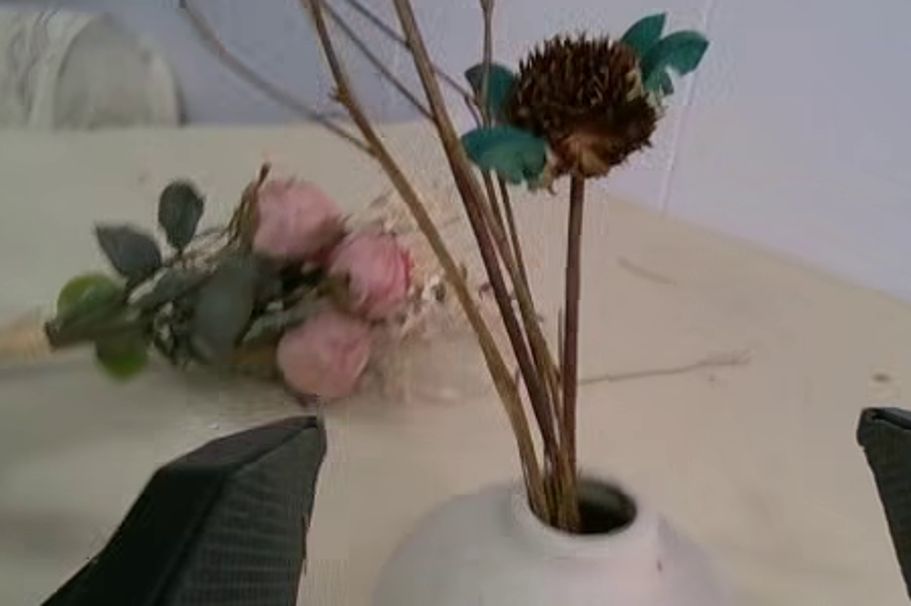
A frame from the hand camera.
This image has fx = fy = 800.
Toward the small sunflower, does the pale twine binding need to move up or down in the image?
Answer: up
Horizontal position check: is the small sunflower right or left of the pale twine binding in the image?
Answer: right
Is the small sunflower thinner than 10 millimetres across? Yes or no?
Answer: no
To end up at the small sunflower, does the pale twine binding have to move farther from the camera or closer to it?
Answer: closer
